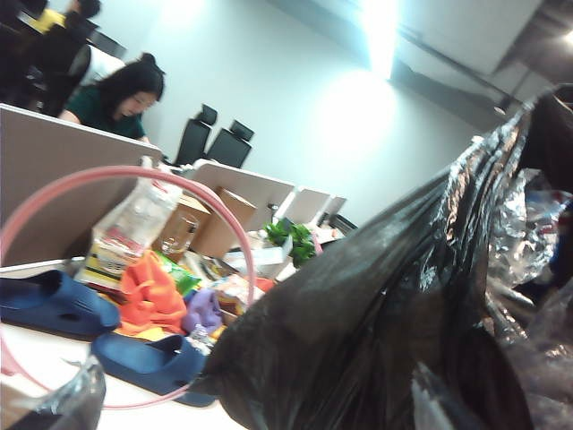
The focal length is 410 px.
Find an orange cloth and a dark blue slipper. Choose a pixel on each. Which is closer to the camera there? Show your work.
Orange cloth: at (156, 305), depth ≈ 92.9 cm
Dark blue slipper: at (48, 302), depth ≈ 72.8 cm
Depths: 72.8 < 92.9
Closer to the camera: dark blue slipper
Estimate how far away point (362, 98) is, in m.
4.992
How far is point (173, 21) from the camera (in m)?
5.306
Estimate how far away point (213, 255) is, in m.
1.462
